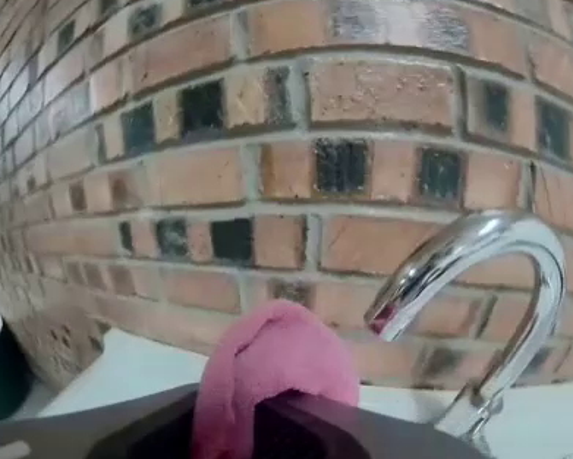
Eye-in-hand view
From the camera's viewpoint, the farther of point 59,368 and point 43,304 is point 59,368.
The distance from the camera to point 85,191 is 22 cm.
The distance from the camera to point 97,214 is 23 cm.
